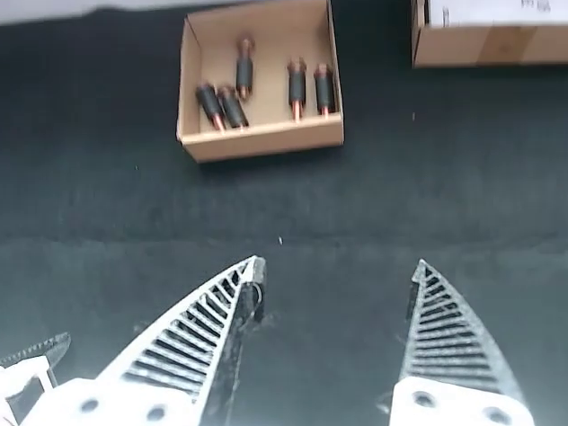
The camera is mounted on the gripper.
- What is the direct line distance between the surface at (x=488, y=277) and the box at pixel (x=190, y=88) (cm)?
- Approx. 33.6 centimeters
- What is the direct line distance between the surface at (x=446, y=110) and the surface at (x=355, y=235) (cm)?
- Approx. 15.7 centimeters
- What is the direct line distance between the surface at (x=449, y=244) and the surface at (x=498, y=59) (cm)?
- Approx. 19.3 centimeters
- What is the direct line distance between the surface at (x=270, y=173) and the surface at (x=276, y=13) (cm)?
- Approx. 18.2 centimeters
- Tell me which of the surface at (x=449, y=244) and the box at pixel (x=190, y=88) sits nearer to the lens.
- The surface at (x=449, y=244)
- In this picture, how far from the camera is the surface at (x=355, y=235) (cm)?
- Approx. 37.2 centimeters
